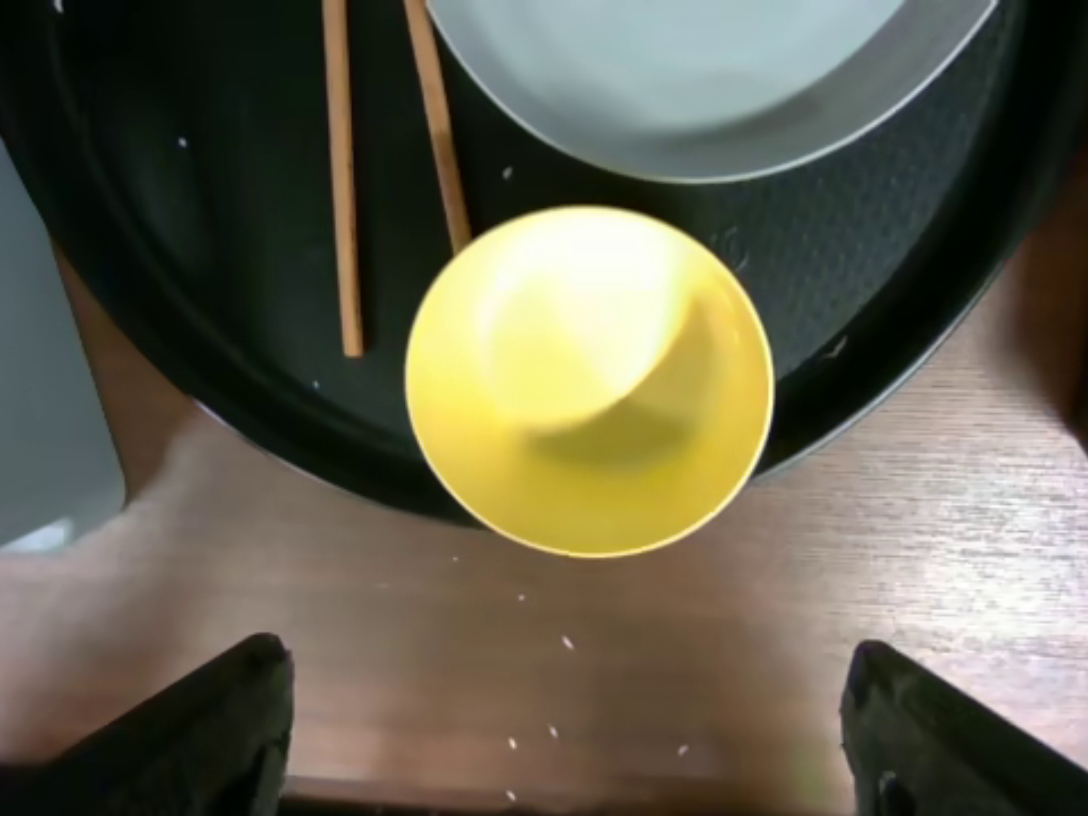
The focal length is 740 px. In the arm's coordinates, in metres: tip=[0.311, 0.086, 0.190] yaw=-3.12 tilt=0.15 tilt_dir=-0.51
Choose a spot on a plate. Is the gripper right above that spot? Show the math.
Plate: pixel (706, 80)
Going straight down, the gripper lands at: (631, 324)
Offset right in the picture ≈ 0.021 m
Offset up in the picture ≈ 0.083 m
Picture right, in the arm's axes = (cos(yaw), sin(yaw)) = (cos(-3.12), sin(-3.12)) = (-1.000, -0.022)
Picture up, in the arm's axes = (-sin(yaw), cos(yaw)) = (0.022, -1.000)
Move = offset right * picture right + offset up * picture up = 0.021 * (-1.000, -0.022) + 0.083 * (0.022, -1.000) = (-0.019, -0.083) m
Target = tip + move = (0.311, 0.086) + (-0.019, -0.083) = (0.292, 0.003) m
Length of the move = sqrt((-0.019)^2 + (-0.083)^2) = 0.085 m
Lined up (within 0.02 m)? 0.085 >= 0.02, so no
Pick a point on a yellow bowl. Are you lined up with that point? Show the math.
Yellow bowl: pixel (590, 377)
Going straight down, the gripper lands at: (631, 324)
Offset right in the picture ≈ -0.015 m
Offset up in the picture ≈ -0.022 m
Picture right, in the arm's axes = (cos(yaw), sin(yaw)) = (cos(-3.12), sin(-3.12)) = (-1.000, -0.022)
Picture up, in the arm's axes = (-sin(yaw), cos(yaw)) = (0.022, -1.000)
Move = offset right * picture right + offset up * picture up = -0.015 * (-1.000, -0.022) + (-0.022) * (0.022, -1.000) = (0.015, 0.022) m
Target = tip + move = (0.311, 0.086) + (0.015, 0.022) = (0.326, 0.108) m
Length of the move = sqrt(0.015^2 + 0.022^2) = 0.027 m
Lined up (within 0.02 m)? 0.027 >= 0.02, so no
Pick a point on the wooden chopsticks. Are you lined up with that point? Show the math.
Wooden chopsticks: pixel (338, 182)
Going straight down, the gripper lands at: (631, 324)
Offset right in the picture ≈ -0.107 m
Offset up in the picture ≈ 0.048 m
Picture right, in the arm's axes = (cos(yaw), sin(yaw)) = (cos(-3.12), sin(-3.12)) = (-1.000, -0.022)
Picture up, in the arm's axes = (-sin(yaw), cos(yaw)) = (0.022, -1.000)
Move = offset right * picture right + offset up * picture up = -0.107 * (-1.000, -0.022) + 0.048 * (0.022, -1.000) = (0.108, -0.046) m
Target = tip + move = (0.311, 0.086) + (0.108, -0.046) = (0.419, 0.040) m
Length of the move = sqrt(0.108^2 + (-0.046)^2) = 0.117 m
Lined up (within 0.02 m)? 0.117 >= 0.02, so no
